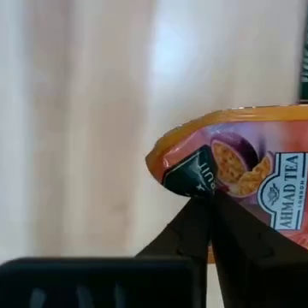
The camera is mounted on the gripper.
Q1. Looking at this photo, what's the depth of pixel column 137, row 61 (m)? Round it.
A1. 0.15 meters

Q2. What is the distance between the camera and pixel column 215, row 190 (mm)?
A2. 99 millimeters

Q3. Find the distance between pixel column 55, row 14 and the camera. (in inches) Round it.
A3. 6 inches

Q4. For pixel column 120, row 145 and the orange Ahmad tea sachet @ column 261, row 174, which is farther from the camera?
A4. pixel column 120, row 145

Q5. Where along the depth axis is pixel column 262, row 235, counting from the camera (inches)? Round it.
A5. 3 inches

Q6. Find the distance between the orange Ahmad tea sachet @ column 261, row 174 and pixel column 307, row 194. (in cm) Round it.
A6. 2 centimeters

